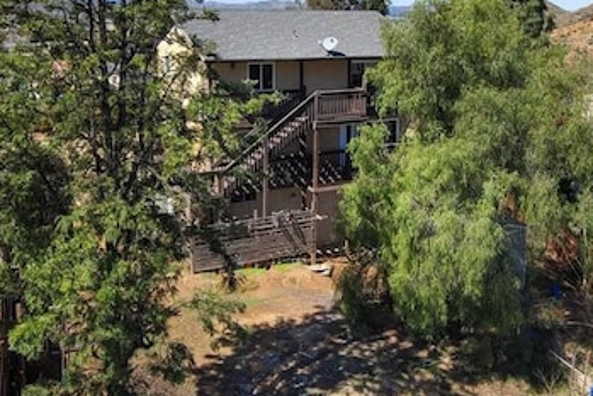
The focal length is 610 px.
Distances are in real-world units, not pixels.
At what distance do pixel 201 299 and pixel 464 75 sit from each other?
9.19 m

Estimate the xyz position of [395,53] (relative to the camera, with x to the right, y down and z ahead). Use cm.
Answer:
(280, -410, 1697)

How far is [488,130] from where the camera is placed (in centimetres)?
1564

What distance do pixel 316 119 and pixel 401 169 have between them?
5.47 m

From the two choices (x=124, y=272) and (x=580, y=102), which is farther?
(x=580, y=102)

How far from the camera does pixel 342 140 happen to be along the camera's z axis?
82.7 feet

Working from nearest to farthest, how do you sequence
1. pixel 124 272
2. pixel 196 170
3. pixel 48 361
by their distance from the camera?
pixel 124 272 < pixel 196 170 < pixel 48 361

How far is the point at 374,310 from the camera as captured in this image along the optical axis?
18.9 meters

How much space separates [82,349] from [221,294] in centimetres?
878

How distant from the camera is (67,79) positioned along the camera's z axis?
1125 cm

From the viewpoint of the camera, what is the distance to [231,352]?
17292mm

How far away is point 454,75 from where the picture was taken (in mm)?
16357

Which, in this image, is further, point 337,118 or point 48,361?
point 337,118

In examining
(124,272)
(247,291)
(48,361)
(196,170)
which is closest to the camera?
(124,272)

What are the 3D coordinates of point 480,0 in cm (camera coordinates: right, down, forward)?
(531, -569, 1695)

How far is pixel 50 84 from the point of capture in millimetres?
11184

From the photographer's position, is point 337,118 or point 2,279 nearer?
point 2,279

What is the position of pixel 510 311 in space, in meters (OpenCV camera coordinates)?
(5.43, 2.86, 15.56)

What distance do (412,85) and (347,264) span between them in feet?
20.4

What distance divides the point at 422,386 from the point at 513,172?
239 inches

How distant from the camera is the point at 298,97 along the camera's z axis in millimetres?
24153

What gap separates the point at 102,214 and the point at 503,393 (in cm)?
1108

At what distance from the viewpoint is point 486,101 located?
1570 cm
